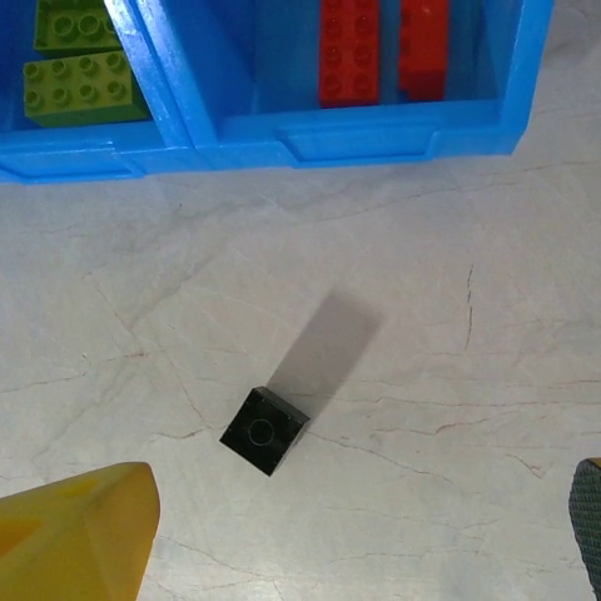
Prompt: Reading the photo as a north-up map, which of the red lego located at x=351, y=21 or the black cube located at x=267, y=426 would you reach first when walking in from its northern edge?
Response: the red lego

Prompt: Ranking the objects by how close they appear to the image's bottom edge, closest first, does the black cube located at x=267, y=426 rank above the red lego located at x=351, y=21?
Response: yes

